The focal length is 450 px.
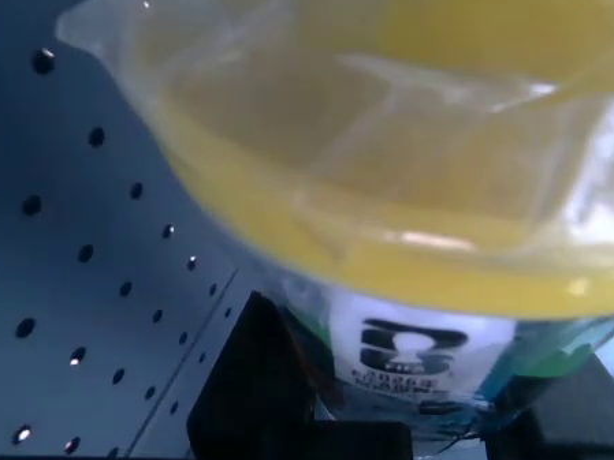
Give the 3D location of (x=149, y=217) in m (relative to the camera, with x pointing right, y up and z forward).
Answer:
(-0.054, 0.004, 0.161)

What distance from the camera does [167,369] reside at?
0.643 feet

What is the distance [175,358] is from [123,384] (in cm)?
2.9

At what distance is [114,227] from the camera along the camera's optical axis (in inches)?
5.83

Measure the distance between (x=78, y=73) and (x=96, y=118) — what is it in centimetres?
1.3

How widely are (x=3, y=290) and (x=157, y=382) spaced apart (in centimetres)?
8.7

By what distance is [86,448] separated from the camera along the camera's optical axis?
6.54 inches

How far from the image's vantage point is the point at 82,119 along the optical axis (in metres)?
0.13

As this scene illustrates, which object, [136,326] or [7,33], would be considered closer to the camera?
[7,33]

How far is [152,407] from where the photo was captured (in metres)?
0.20

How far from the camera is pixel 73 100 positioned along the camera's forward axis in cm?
12.3

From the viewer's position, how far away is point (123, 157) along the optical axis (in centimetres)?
14.2

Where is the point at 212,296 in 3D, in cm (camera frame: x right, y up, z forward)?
(-4.3, -3.1, 21.2)

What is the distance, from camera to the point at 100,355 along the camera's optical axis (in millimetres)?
159

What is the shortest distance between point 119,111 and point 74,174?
0.02m

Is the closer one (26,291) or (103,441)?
(26,291)

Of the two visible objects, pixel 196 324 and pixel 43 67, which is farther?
pixel 196 324

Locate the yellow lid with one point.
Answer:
(464, 146)
